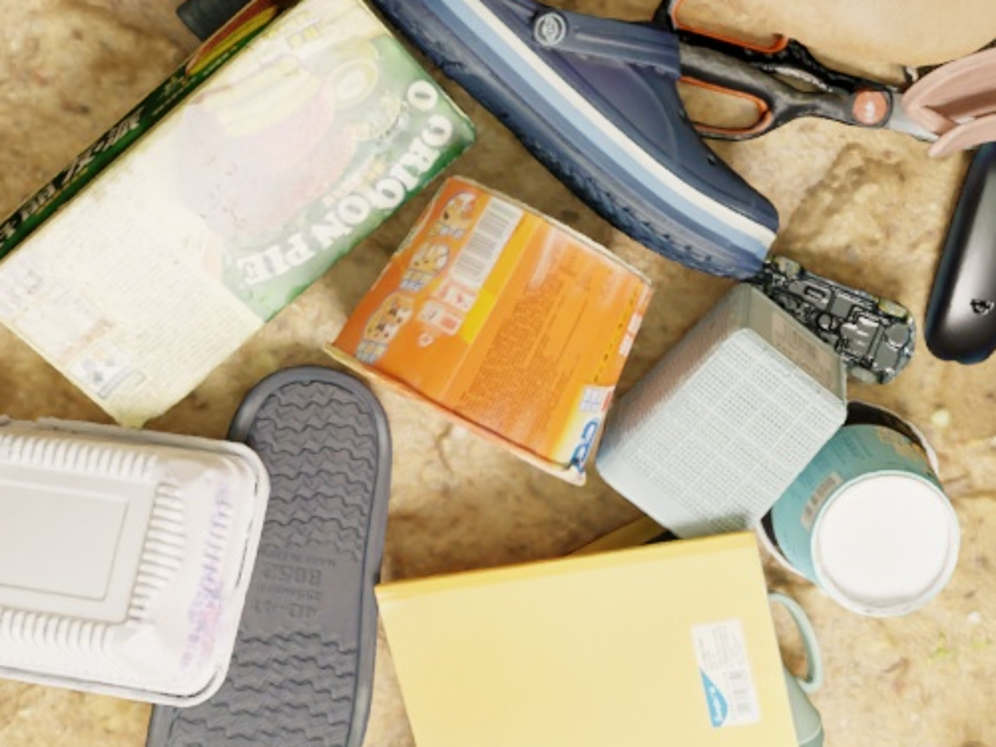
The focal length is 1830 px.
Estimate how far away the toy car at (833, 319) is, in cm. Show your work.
Opposite edges: (771, 258), (897, 374)
Actual size ≈ 9.5 cm
Size in the image = √((897 − 771)² + (374 − 258)²) = 171 px
Depth = focal length × actual size ÷ size in the image = 1830 × 9.5 ÷ 171 = 101.7 cm
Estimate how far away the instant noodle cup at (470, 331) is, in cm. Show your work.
Opposite edges: (357, 303), (601, 434)
Actual size ≈ 14.2 cm
Size in the image = √((601 − 357)² + (434 − 303)²) = 277 px
Depth = focal length × actual size ÷ size in the image = 1830 × 14.2 ÷ 277 = 93.8 cm
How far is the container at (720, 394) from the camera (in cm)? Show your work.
Opposite edges: (801, 324), (641, 511)
Actual size ≈ 13.1 cm
Size in the image = √((801 − 641)² + (511 − 324)²) = 246 px
Depth = focal length × actual size ÷ size in the image = 1830 × 13.1 ÷ 246 = 97.5 cm
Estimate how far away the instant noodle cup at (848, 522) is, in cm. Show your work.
Opposite edges: (913, 426), (799, 577)
Actual size ≈ 10.3 cm
Size in the image = √((913 − 799)² + (577 − 426)²) = 189 px
Depth = focal length × actual size ÷ size in the image = 1830 × 10.3 ÷ 189 = 99.7 cm
